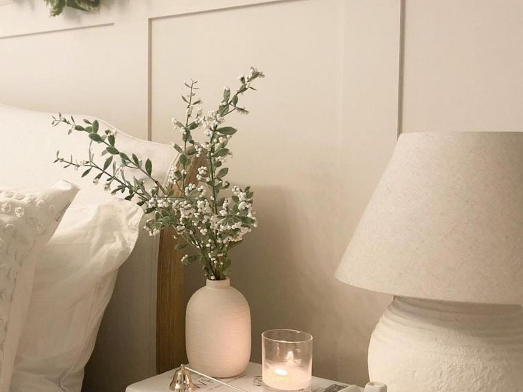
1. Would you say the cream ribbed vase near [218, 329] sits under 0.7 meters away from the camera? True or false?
false
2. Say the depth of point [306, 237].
Depth: 1.508 meters.
